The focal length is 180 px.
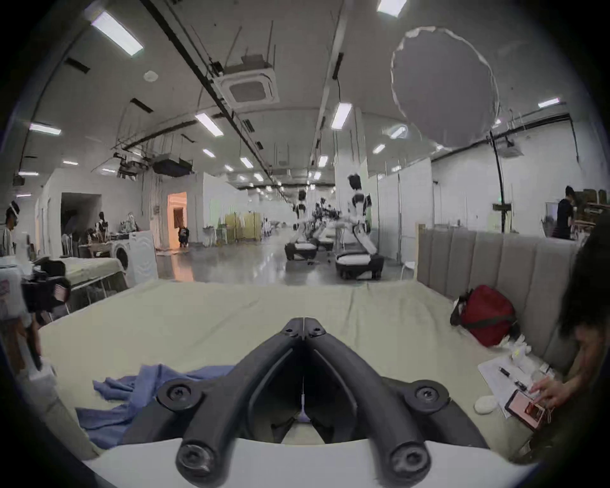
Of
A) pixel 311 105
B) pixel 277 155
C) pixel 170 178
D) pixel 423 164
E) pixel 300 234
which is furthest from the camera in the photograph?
pixel 277 155

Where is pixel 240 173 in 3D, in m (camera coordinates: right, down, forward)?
(-3.178, -3.431, 8.014)

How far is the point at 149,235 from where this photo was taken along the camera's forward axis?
2203 millimetres

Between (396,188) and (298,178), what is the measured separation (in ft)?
19.694

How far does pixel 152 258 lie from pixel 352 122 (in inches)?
276.81

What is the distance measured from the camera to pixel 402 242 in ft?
10.145

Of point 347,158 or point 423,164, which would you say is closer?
point 423,164

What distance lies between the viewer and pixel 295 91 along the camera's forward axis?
4.329 m

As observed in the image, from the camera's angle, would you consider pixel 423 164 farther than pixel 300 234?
No

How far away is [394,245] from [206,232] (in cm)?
661.5

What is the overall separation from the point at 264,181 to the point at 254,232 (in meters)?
2.511

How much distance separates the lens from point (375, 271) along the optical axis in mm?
2442

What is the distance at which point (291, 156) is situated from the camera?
8160 millimetres

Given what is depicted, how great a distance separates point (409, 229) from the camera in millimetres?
2804

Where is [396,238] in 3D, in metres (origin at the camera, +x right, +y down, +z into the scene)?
(1.818, -0.122, 3.289)

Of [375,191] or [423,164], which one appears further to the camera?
[375,191]

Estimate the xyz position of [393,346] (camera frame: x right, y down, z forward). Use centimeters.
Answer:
(28.1, 32.5, 46.8)

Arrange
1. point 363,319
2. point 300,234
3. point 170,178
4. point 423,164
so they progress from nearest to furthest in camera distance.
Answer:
point 363,319 → point 423,164 → point 300,234 → point 170,178

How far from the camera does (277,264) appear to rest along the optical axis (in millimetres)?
3875

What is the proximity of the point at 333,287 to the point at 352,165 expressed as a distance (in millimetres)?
5691

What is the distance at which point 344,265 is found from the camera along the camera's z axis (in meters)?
2.520

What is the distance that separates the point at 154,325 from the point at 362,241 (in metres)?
2.561

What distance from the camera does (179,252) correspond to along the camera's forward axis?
17.825 feet
